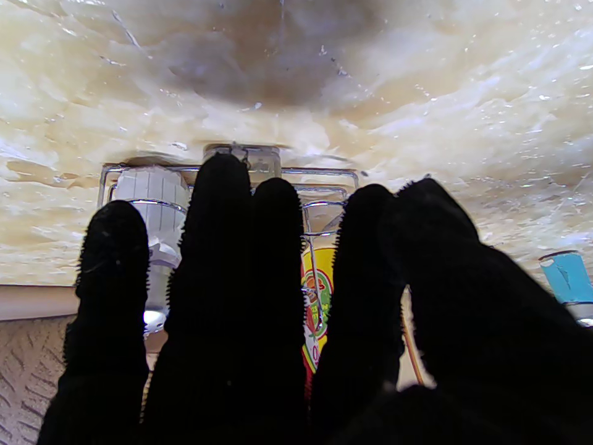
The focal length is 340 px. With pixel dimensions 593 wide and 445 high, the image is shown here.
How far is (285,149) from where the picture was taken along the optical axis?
20.6 cm

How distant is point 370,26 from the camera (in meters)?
0.138

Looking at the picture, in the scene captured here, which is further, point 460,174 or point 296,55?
point 460,174

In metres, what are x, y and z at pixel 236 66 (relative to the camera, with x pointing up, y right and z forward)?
(0.069, -0.027, 0.147)

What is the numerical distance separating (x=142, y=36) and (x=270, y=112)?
2.69 inches

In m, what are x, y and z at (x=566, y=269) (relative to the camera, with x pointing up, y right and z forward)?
(-0.062, 0.352, 0.468)

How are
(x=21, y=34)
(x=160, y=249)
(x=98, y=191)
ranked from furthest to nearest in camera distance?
(x=98, y=191) > (x=160, y=249) > (x=21, y=34)

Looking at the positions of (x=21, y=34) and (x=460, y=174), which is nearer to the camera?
(x=21, y=34)

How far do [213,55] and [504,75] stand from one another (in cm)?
13.9

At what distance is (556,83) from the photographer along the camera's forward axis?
0.591 ft

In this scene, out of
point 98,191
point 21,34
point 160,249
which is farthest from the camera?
point 98,191

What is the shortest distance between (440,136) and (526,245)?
1.034 feet

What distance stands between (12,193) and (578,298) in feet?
2.019

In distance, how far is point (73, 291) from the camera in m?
0.428

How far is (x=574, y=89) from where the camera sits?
0.186 metres

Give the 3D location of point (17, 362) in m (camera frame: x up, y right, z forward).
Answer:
(-0.158, -0.314, 0.353)

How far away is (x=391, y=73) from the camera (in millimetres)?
161

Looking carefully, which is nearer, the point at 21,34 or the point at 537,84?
the point at 21,34

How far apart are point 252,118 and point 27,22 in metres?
0.100

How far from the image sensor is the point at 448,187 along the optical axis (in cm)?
27.4

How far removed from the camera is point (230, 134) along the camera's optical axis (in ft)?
0.617

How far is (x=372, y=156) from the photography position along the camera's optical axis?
22.4cm

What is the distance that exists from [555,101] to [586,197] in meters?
0.178
